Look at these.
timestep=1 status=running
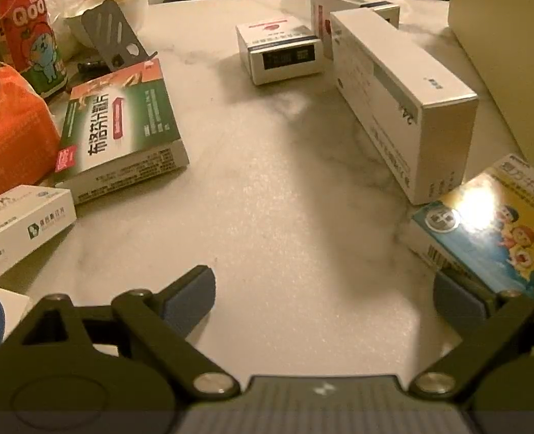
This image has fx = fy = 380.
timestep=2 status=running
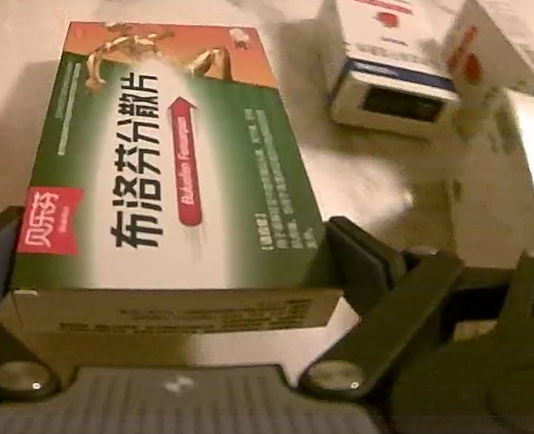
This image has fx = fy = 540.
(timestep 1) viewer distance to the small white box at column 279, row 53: 266 millimetres
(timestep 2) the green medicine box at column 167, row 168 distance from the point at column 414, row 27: 186 millimetres
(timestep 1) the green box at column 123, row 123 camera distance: 234 millimetres
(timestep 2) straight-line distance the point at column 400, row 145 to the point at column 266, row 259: 151 millimetres
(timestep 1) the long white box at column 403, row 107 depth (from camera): 158 millimetres
